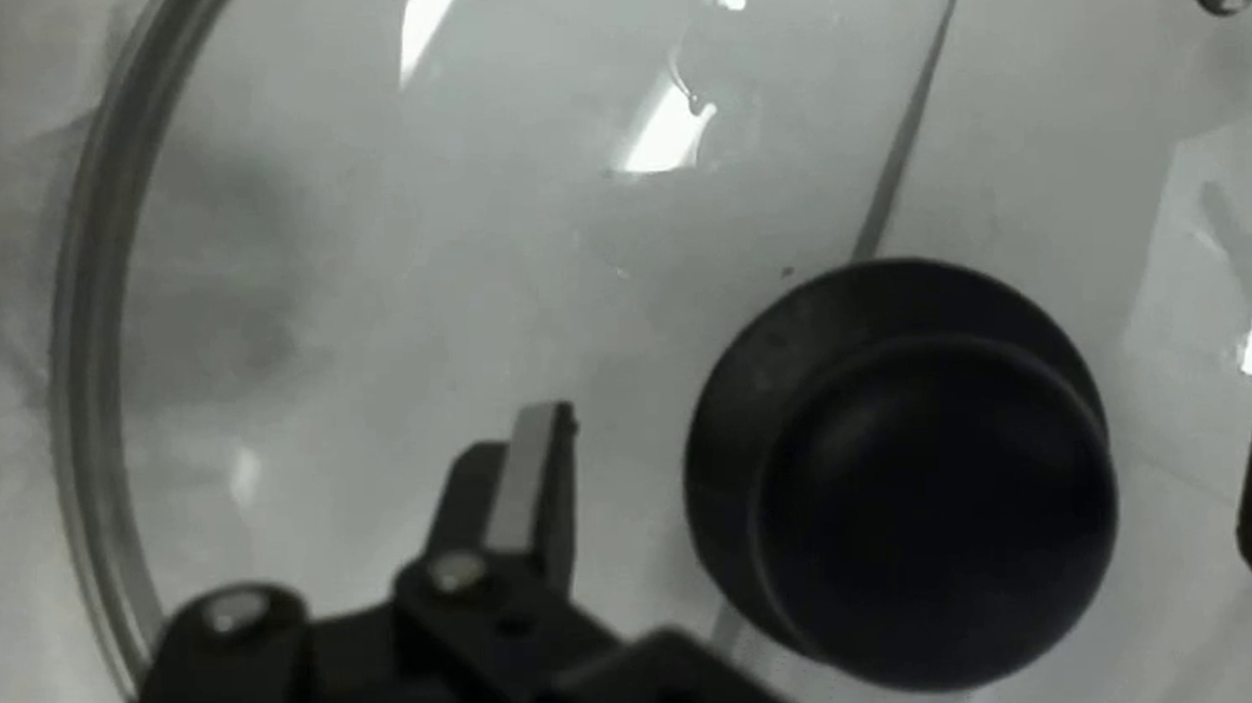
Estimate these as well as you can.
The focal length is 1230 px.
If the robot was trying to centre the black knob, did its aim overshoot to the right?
no
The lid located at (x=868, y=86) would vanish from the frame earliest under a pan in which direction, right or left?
left
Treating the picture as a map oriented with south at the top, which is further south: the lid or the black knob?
the lid
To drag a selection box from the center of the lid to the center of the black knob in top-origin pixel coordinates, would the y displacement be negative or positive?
positive
